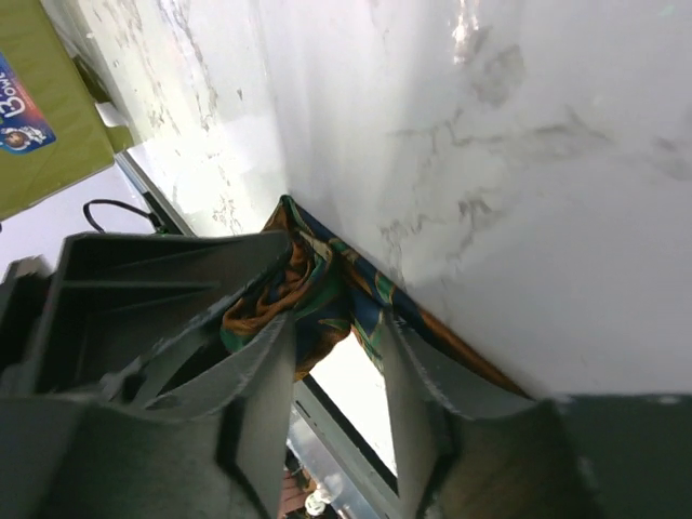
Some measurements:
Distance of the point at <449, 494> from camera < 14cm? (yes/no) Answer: yes
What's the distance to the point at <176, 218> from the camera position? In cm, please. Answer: About 51cm.
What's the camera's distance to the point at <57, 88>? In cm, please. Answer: It's roughly 38cm from the lens.
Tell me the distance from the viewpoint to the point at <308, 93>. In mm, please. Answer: Depth: 124mm.
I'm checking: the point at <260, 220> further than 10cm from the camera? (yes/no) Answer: yes
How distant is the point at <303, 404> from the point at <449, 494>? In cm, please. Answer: My estimate is 37cm.
